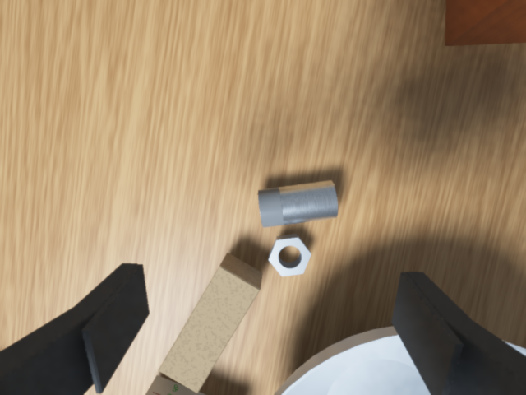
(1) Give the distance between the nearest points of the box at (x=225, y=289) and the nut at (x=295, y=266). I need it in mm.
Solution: 12
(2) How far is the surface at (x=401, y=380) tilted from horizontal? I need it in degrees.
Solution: 0
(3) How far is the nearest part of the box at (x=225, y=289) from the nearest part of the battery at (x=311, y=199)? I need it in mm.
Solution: 32
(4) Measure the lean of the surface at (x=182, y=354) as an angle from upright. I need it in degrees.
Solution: 90
